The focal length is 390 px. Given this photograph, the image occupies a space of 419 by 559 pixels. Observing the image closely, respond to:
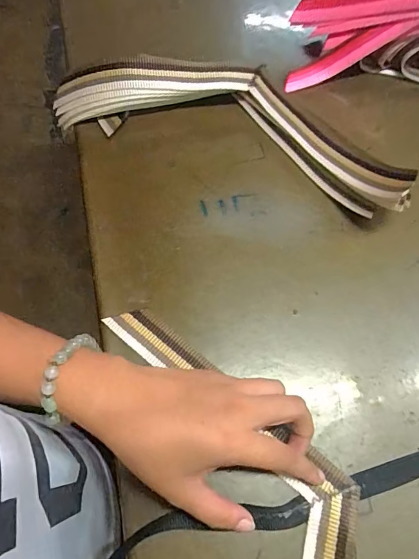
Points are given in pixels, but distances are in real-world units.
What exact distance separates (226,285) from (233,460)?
14.3cm

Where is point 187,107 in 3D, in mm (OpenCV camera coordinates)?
(-23, -178, 410)

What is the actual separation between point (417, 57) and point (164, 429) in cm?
44.5

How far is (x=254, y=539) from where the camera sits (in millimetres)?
259

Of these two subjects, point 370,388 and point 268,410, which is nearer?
point 268,410

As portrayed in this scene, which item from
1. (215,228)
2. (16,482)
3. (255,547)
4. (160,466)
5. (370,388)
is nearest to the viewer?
(16,482)

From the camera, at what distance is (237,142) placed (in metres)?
0.391

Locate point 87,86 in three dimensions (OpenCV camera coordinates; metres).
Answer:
(-0.115, -0.184, 0.377)

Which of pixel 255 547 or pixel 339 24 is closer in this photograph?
pixel 255 547

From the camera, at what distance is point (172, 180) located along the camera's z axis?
0.374m

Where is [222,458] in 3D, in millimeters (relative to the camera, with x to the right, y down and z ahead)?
(8, 106, 233)

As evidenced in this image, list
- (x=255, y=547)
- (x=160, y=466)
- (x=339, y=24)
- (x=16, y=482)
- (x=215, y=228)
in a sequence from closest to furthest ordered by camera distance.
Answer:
(x=16, y=482)
(x=160, y=466)
(x=255, y=547)
(x=215, y=228)
(x=339, y=24)

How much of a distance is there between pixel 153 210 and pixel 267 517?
25.8 centimetres

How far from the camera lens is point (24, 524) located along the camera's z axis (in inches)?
7.33

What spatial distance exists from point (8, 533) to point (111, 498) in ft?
0.584

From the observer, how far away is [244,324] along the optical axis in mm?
317

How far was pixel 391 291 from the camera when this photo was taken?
0.335m

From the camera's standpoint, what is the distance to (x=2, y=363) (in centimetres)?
24.7

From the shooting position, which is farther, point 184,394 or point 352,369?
point 352,369

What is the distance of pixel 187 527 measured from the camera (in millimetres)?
258

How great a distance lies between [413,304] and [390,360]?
2.20 inches

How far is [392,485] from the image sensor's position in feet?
0.896

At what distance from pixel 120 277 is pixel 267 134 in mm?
203
